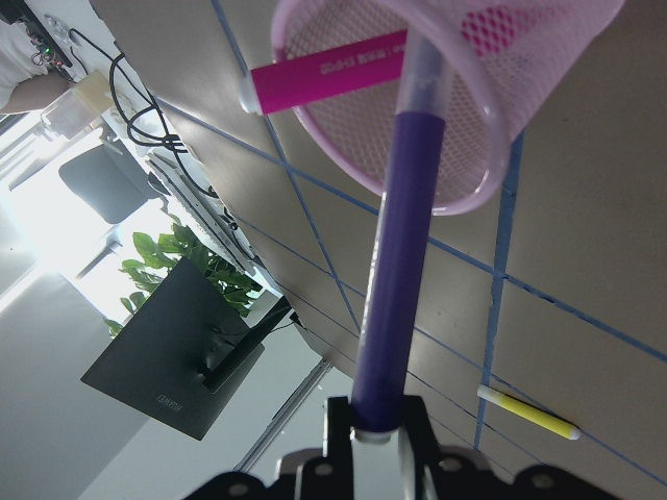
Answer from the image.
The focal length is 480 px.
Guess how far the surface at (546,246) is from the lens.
31.9 cm
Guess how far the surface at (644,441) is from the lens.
44.4 cm
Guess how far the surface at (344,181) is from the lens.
44.2 cm
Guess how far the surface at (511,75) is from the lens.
14.8 cm
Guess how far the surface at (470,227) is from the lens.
36.1 cm
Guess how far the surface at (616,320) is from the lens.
32.9 cm
